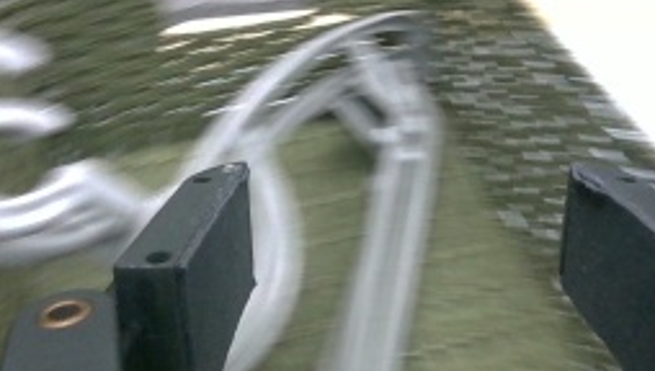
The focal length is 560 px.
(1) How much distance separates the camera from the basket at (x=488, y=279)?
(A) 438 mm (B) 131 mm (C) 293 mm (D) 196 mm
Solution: (C) 293 mm
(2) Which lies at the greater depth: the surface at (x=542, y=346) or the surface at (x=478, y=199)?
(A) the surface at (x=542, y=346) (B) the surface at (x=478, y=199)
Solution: (B) the surface at (x=478, y=199)
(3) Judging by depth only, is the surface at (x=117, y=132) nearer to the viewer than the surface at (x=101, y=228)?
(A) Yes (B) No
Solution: (B) No
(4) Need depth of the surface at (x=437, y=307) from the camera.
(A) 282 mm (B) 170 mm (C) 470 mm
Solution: (A) 282 mm
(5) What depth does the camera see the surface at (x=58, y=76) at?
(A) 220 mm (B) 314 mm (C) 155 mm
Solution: (B) 314 mm
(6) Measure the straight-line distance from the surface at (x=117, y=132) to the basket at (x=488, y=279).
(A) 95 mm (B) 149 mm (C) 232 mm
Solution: (C) 232 mm
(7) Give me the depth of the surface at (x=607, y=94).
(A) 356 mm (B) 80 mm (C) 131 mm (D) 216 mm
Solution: (D) 216 mm
